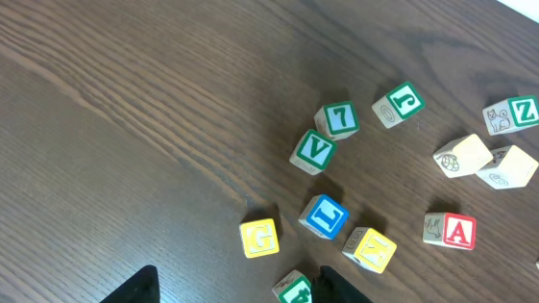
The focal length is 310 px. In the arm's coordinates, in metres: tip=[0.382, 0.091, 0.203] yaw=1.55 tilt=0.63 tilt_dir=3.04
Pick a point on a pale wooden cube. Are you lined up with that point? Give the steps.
Pale wooden cube: at (507, 172)
Going straight down, the gripper lands at: (219, 246)
Offset right in the picture ≈ 0.271 m
Offset up in the picture ≈ 0.072 m
Picture right, in the arm's axes = (cos(yaw), sin(yaw)) = (cos(1.55), sin(1.55)) = (0.021, 1.000)
Picture up, in the arm's axes = (-sin(yaw), cos(yaw)) = (-1.000, 0.021)
Move = offset right × picture right + offset up × picture up = 0.271 × (0.021, 1.000) + 0.072 × (-1.000, 0.021) = (-0.066, 0.273) m
Target = tip + move = (0.382, 0.091) + (-0.066, 0.273) = (0.316, 0.364) m
Length of the move = √((-0.066)² + 0.273²) = 0.281 m
Lined up (within 0.02 m)? 0.281 ≥ 0.02, so no
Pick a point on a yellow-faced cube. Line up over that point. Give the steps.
Yellow-faced cube: at (257, 231)
Going straight down, the gripper lands at: (219, 246)
Offset right in the picture ≈ 0.033 m
Offset up in the picture ≈ 0.015 m
Picture right, in the arm's axes = (cos(yaw), sin(yaw)) = (cos(1.55), sin(1.55)) = (0.021, 1.000)
Picture up, in the arm's axes = (-sin(yaw), cos(yaw)) = (-1.000, 0.021)
Move = offset right × picture right + offset up × picture up = 0.033 × (0.021, 1.000) + 0.015 × (-1.000, 0.021) = (-0.014, 0.033) m
Target = tip + move = (0.382, 0.091) + (-0.014, 0.033) = (0.368, 0.124) m
Length of the move = √((-0.014)² + 0.033²) = 0.036 m
Lined up to begin with (within 0.02 m)? 0.036 ≥ 0.02, so no
